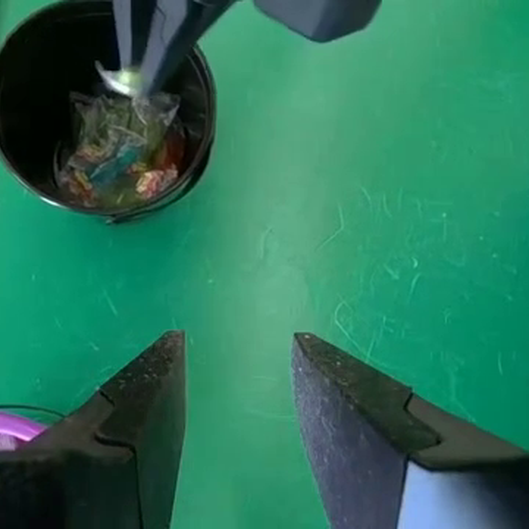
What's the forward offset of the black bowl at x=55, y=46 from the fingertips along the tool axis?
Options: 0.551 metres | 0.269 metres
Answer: 0.269 metres
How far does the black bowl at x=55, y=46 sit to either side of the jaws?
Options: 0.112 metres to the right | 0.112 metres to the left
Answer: 0.112 metres to the left
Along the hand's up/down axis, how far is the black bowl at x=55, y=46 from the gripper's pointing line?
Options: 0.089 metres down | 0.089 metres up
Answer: 0.089 metres up
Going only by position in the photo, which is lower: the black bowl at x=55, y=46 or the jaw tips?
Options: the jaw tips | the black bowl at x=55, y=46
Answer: the jaw tips
